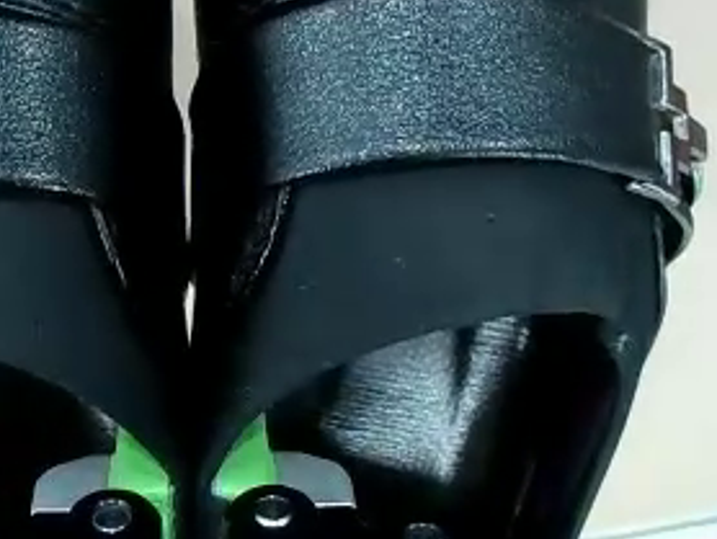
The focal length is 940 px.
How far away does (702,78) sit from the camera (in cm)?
32.2

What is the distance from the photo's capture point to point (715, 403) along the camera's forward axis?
1.220ft

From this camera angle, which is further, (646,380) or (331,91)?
(646,380)

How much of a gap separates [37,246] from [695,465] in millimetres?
342

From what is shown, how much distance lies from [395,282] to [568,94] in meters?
0.032

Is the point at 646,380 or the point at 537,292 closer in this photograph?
the point at 537,292

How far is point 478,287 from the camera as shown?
0.111m

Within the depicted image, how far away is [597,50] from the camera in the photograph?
0.118m

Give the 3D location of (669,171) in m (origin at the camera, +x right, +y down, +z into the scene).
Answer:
(0.044, -0.013, 0.127)

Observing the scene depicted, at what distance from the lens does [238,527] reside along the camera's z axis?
0.362 feet

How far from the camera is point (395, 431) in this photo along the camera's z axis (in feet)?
0.459

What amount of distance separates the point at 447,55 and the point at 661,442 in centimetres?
30.1

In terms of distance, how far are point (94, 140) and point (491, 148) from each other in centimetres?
4.8

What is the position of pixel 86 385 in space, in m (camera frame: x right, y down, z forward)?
(-0.032, 0.014, 0.109)

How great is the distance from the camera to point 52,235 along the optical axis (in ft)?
0.348

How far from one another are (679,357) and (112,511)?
0.296m

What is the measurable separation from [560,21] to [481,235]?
30mm

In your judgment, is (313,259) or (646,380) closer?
(313,259)

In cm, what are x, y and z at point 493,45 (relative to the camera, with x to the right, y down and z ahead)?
(1.7, -2.7, 11.2)

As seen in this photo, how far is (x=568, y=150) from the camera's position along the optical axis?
114 mm

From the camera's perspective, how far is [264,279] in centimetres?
11.3
